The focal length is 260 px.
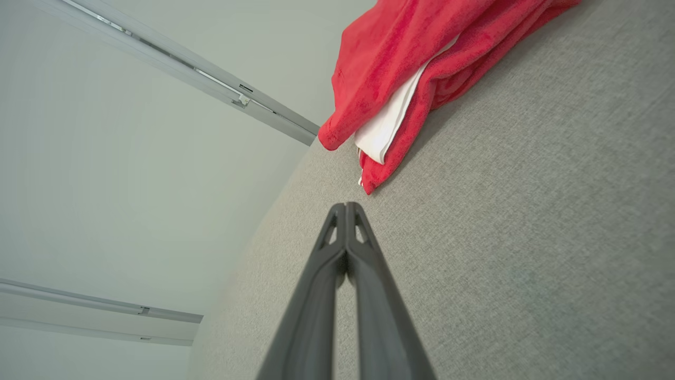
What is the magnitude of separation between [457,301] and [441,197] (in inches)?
2.59

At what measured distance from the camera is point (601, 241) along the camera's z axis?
0.110 meters

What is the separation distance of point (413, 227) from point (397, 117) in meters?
0.082

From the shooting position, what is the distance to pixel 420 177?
19.9 centimetres

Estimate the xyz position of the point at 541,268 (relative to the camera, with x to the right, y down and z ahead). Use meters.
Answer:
(0.099, 0.041, 0.125)

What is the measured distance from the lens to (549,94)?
143 millimetres

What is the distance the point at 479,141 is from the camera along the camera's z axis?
0.555 feet

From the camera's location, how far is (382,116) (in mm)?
209

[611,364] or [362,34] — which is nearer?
[611,364]

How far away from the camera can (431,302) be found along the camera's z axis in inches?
6.38

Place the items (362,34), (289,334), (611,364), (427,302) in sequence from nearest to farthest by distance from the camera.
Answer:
1. (289,334)
2. (611,364)
3. (427,302)
4. (362,34)

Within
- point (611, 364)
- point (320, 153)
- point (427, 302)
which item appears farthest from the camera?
point (320, 153)

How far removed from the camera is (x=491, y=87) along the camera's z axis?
175 millimetres

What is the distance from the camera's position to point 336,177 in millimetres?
302

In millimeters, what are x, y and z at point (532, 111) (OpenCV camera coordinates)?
(112, -44, 148)

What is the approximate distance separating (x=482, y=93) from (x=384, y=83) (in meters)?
0.069

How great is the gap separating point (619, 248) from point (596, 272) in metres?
0.014

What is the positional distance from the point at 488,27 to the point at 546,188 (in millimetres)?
101

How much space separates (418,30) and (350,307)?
0.209 meters

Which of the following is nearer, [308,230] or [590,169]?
[590,169]

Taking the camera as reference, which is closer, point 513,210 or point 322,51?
point 513,210

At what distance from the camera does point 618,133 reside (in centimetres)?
11.4

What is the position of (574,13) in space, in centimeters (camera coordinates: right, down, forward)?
(13.9, -10.2, 14.7)
